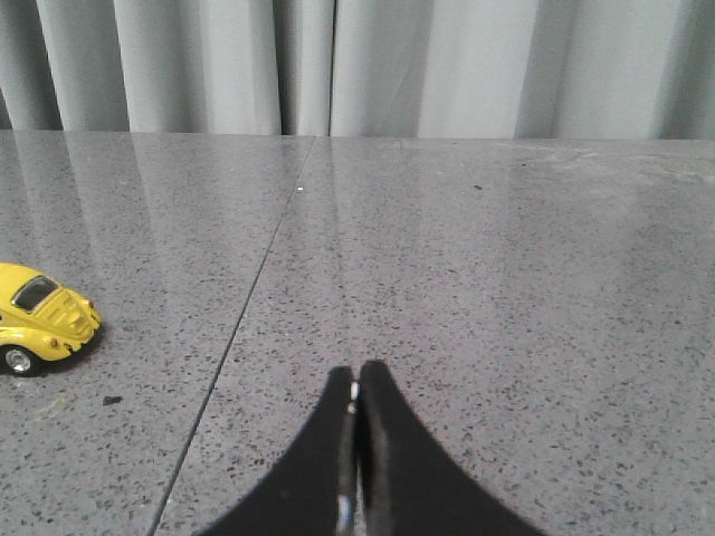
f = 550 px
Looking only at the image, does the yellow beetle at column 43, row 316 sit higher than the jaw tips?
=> Yes.
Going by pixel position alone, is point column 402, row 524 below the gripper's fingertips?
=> Yes.
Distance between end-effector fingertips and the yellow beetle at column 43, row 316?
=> Approximately 200 millimetres.
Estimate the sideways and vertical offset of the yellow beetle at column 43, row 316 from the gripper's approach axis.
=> 146 millimetres to the left, then 45 millimetres down.
